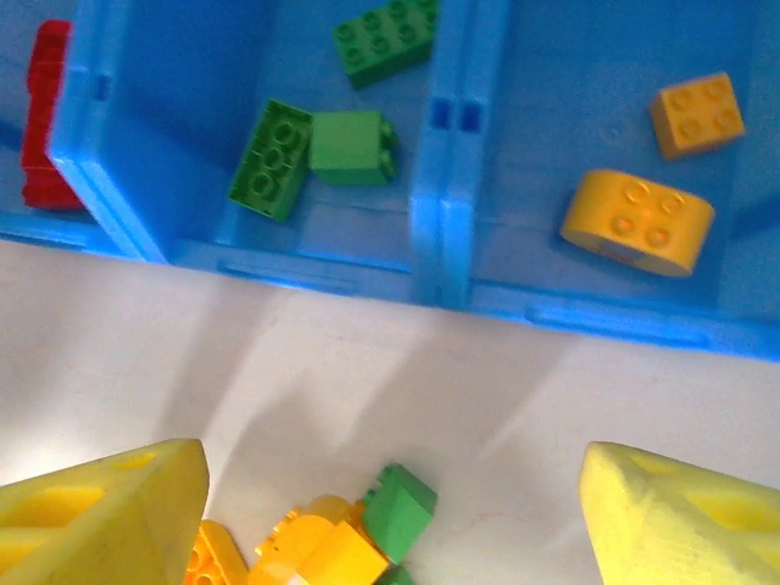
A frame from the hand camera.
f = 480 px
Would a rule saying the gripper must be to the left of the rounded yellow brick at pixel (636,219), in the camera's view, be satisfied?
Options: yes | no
yes
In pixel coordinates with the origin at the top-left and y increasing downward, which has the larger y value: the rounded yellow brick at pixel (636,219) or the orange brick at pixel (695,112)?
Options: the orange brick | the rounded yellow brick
the rounded yellow brick
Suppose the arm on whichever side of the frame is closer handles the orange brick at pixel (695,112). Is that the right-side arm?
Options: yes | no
yes
